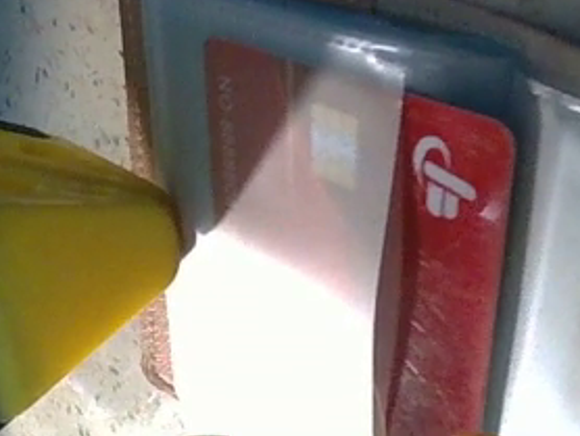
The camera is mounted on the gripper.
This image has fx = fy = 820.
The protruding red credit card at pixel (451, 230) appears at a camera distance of 0.11 meters.
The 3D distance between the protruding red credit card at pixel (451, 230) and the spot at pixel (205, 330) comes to 0.07 meters.
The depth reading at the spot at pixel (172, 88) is 0.15 meters.
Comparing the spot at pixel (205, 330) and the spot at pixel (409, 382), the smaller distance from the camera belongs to the spot at pixel (409, 382).
